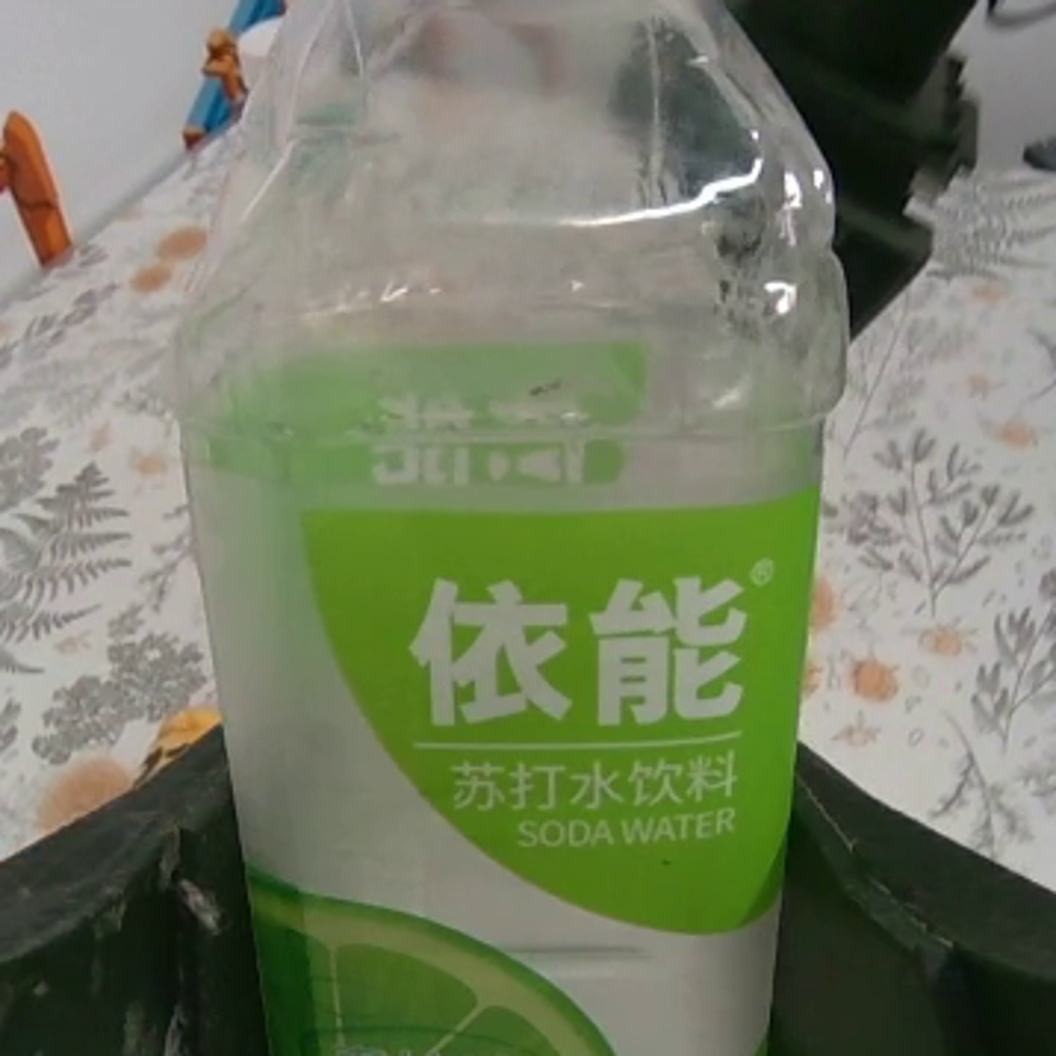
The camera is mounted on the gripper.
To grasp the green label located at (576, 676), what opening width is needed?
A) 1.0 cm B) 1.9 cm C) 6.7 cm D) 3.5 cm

D

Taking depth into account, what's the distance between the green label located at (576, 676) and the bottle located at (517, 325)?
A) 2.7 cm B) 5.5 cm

A

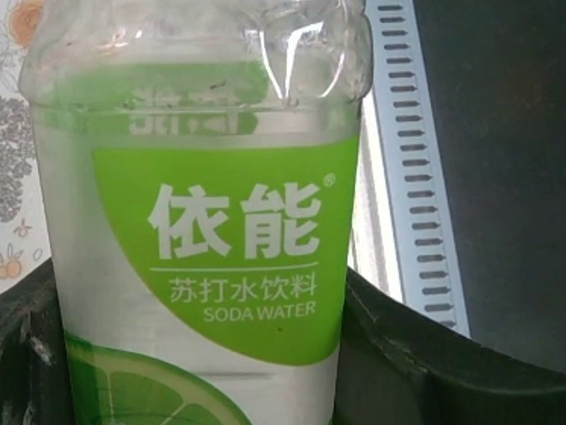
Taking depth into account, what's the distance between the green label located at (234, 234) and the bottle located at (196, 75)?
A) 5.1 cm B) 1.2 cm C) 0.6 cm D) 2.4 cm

D

